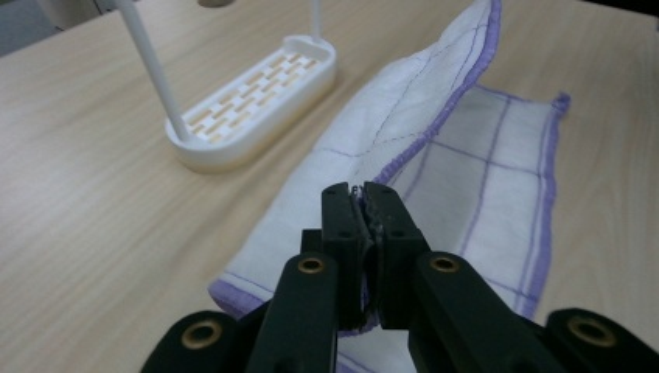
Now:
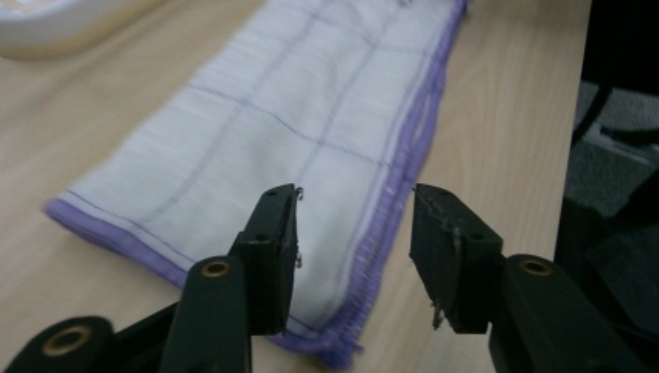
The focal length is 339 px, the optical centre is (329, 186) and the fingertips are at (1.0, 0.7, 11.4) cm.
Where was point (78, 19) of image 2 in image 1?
[252, 140]
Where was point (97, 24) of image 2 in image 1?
[262, 140]
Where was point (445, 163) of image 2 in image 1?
[582, 290]
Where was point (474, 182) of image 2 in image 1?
[616, 311]
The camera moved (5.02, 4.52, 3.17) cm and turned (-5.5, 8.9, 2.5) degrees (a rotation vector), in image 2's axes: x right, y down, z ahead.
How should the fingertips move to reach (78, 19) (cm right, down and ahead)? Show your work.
Same point in image 1: (252, 140)
Lens distortion: small
Without the rotation = (252, 140) rotated by (5.5, -8.9, -2.5) degrees = (189, 108)
Shift in x = 189 - 78 = 111 px
Pixels from centre = 189 - 329 = -140 px
Depth = (focal length · move right - pixels from centre · move ahead) / shift = (339 · 5.02 - (-140) · 3.17) / 111 = (1701.78 - (-443.8)) / 111 = 2145.58 / 111 = 19.3 cm
Right of the camera ≈ -14.5 cm
Down from the camera ≈ -9.7 cm
Offset = (right, down, depth) - fingertips = (-14.5, -9.7, 19.3) - (1.0, 0.7, 11.4) = (-15.5, -10.4, 7.9) cm
Would closing now pinch that exact spot? no
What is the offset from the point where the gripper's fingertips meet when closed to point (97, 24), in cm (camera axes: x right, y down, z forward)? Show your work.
Same point in image 1: (262, 140)
Lens distortion: small
Without the rotation = (262, 140) rotated by (5.5, -8.9, -2.5) degrees = (200, 108)
Shift in x = 200 - 97 = 103 px
Pixels from centre = 200 - 329 = -129 px
Depth = (focal length · move right - pixels from centre · move ahead) / shift = (339 · 5.02 - (-129) · 3.17) / 103 = (1701.78 - (-408.93)) / 103 = 2110.71 / 103 = 20.5 cm
Right of the camera ≈ -14.3 cm
Down from the camera ≈ -10.0 cm
Offset = (right, down, depth) - fingertips = (-14.3, -10.0, 20.5) - (1.0, 0.7, 11.4) = (-15.3, -10.7, 9.1) cm
Would closing now pinch that exact spot? no
